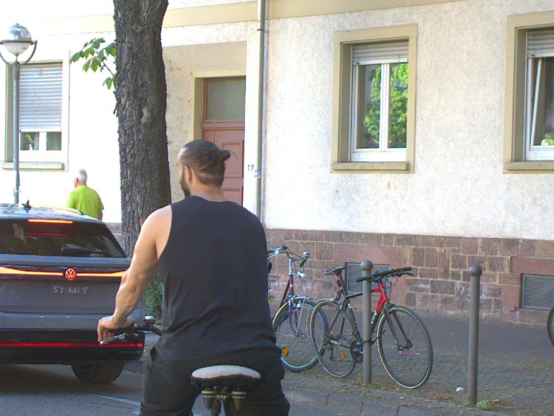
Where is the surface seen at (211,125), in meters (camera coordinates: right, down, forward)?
(-0.95, -1.19, 25.50)

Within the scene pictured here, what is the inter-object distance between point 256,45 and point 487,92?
4412 mm

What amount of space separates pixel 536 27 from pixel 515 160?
60.7 inches

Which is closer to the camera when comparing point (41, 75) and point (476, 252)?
point (476, 252)

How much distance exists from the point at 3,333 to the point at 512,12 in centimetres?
918

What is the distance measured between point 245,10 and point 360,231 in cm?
371

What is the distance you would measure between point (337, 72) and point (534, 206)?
3843 mm

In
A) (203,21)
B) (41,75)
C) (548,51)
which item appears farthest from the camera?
(41,75)

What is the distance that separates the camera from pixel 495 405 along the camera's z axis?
13.1 meters

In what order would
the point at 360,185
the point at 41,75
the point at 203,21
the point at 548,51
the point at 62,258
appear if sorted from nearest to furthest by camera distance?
the point at 62,258
the point at 548,51
the point at 360,185
the point at 203,21
the point at 41,75

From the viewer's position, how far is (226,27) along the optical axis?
80.1 feet

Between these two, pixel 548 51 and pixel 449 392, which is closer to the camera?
pixel 449 392

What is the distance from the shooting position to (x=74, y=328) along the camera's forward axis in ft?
45.4

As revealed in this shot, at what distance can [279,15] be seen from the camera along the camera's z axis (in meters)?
23.6

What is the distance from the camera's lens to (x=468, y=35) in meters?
21.1

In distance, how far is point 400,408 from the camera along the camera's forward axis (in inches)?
519

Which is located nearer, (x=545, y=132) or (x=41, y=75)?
(x=545, y=132)

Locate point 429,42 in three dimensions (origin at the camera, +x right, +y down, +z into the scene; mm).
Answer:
(1868, -2021, 21635)

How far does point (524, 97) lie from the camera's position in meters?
20.4

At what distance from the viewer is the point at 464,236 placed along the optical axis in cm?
2109

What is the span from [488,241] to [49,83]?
29.6ft

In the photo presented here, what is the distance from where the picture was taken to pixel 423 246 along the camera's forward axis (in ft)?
70.8

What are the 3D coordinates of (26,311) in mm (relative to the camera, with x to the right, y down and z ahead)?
(-1973, 807, 13739)
